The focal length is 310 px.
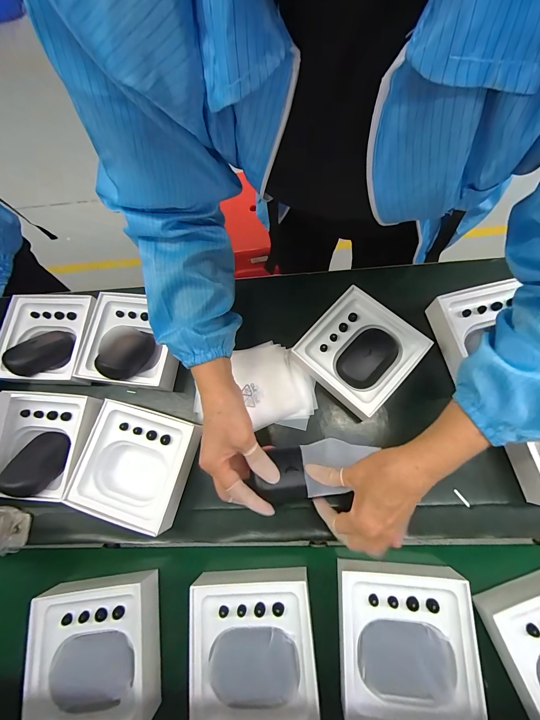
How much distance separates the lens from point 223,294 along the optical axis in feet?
1.207

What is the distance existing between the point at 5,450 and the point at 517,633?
65.4 cm

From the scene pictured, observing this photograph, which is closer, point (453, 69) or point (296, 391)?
point (453, 69)

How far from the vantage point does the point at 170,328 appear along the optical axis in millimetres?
340

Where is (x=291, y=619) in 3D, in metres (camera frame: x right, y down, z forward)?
(0.024, 0.285, 0.355)

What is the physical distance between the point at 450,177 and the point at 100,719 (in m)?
0.612

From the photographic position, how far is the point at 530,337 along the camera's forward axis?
254 millimetres

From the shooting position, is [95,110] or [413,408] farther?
[413,408]

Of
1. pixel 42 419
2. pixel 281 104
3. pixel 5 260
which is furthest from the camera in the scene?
pixel 5 260

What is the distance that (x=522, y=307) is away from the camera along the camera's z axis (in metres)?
0.280

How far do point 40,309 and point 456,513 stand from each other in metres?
0.662

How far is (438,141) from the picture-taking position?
0.185 meters

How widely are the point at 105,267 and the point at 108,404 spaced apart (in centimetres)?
144.0

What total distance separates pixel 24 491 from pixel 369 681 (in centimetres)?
44.7

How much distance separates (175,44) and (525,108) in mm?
179

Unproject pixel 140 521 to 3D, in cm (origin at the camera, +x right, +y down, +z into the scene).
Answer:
(-15.6, 19.4, 38.5)

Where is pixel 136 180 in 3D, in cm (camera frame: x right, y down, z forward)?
(-12.1, -16.3, 27.3)

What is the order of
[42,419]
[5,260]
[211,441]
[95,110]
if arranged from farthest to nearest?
1. [5,260]
2. [42,419]
3. [211,441]
4. [95,110]

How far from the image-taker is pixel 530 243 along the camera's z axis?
10.80 inches

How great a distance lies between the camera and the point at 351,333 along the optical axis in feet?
1.419

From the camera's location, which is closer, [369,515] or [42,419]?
[369,515]

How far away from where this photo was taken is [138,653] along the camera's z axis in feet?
1.182

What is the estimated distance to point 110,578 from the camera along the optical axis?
1.304 feet
